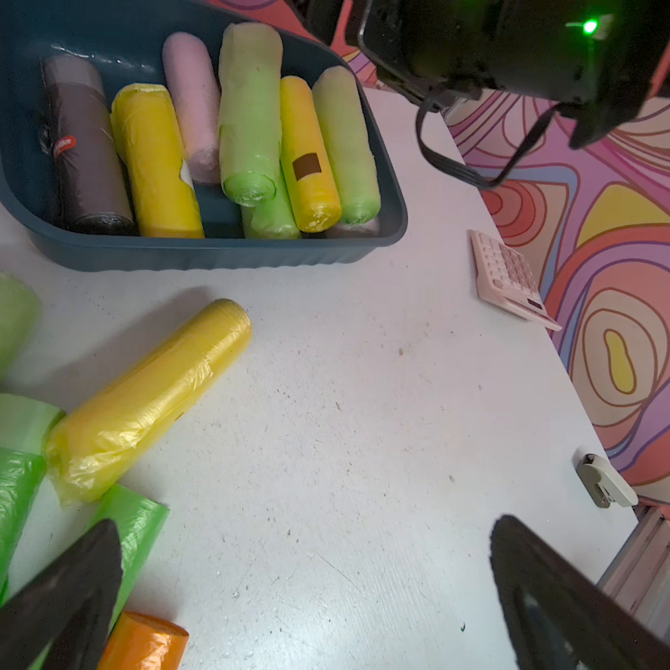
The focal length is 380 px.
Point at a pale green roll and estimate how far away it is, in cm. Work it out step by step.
Pixel: (335, 91)
Edges: (331, 68), (363, 223)
Apparent span = √((363 - 331)² + (223 - 68)²) = 158 px
Actual span ≈ 15.8 cm
Depth = focal length × actual span / apparent span = 380 × 15.8 / 158 = 38.0 cm
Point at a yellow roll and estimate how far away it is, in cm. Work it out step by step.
Pixel: (149, 143)
Edges: (127, 170), (183, 157)
Apparent span = √((183 - 127)² + (170 - 157)²) = 57 px
Actual span ≈ 4.6 cm
Depth = focal length × actual span / apparent span = 380 × 4.6 / 57 = 30.7 cm
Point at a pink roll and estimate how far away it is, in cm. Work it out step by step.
Pixel: (186, 59)
Edges: (178, 31), (217, 182)
Apparent span = √((217 - 178)² + (182 - 31)²) = 156 px
Actual span ≈ 14.2 cm
Depth = focal length × actual span / apparent span = 380 × 14.2 / 156 = 34.6 cm
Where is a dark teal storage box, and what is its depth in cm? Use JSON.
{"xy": [115, 31], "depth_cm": 34.6}
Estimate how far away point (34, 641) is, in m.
0.068
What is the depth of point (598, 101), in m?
0.165
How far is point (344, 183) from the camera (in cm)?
35.6
